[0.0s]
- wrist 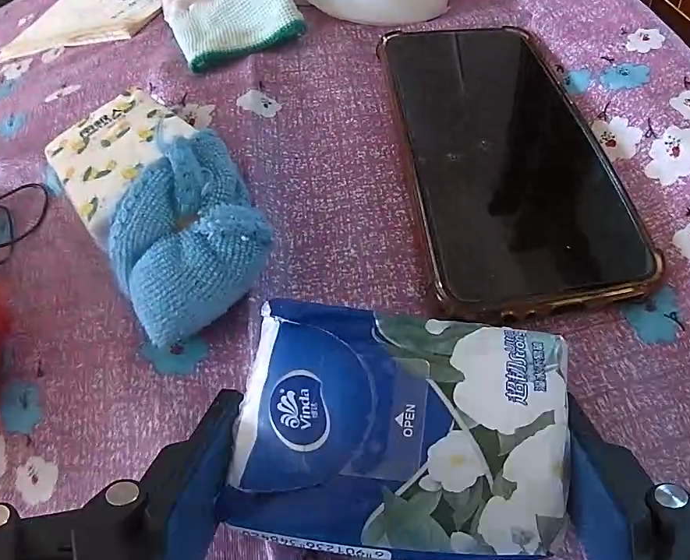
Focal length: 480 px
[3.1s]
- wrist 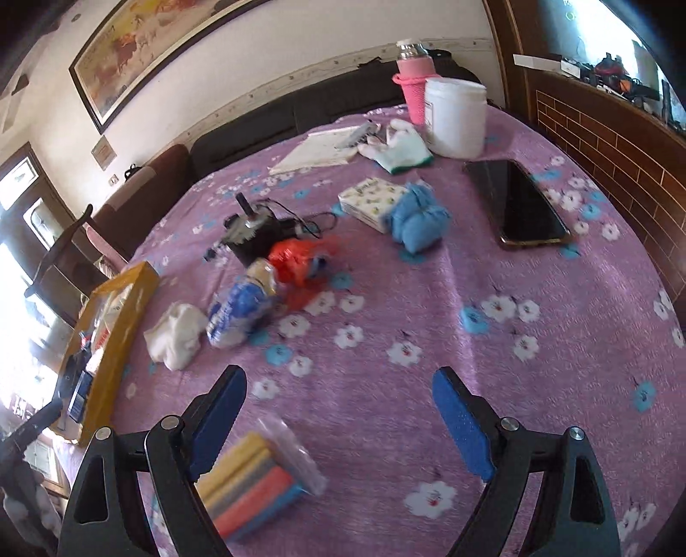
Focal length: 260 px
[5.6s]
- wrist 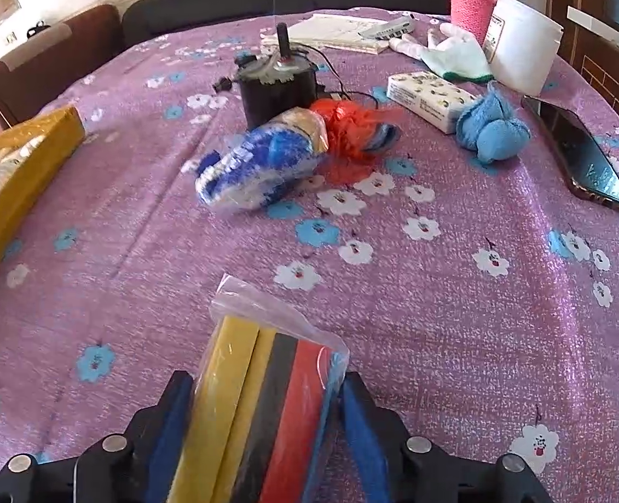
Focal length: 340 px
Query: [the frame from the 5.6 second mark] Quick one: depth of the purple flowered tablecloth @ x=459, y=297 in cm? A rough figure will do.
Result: 15cm
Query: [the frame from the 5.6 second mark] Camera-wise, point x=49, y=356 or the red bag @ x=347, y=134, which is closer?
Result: Point x=49, y=356
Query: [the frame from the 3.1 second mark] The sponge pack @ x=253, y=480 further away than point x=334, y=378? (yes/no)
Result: No
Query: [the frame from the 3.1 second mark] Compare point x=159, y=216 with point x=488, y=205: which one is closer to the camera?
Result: Point x=488, y=205
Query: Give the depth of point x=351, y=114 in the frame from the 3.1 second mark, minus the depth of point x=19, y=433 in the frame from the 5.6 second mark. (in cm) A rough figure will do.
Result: 107cm
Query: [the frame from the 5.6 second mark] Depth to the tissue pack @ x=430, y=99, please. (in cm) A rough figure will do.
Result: 24cm
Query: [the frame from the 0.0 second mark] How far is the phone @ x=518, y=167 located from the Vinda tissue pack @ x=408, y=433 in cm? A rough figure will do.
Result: 11cm
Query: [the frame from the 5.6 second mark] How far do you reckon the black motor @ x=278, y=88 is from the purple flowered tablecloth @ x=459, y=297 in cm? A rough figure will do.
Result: 17cm
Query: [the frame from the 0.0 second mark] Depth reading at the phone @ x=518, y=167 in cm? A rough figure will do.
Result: 16cm
